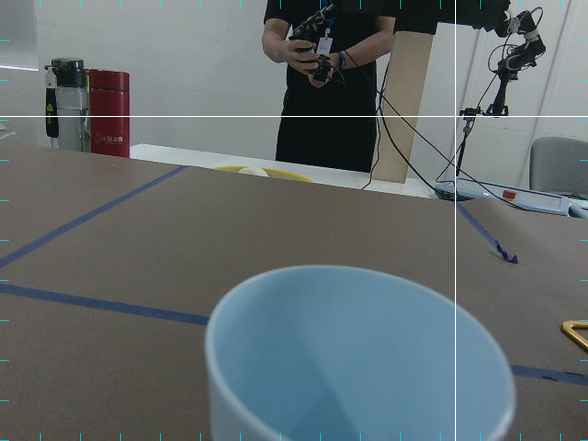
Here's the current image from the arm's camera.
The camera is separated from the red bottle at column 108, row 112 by 71.3cm.
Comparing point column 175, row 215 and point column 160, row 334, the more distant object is point column 175, row 215.
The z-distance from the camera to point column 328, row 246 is 40.4cm.
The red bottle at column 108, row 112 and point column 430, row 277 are 59.7cm apart.
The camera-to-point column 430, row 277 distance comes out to 36.3cm.
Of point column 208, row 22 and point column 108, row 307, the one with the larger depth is point column 208, row 22.
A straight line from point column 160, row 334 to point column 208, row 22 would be 242.0cm long.
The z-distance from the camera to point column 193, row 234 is 39.8cm.
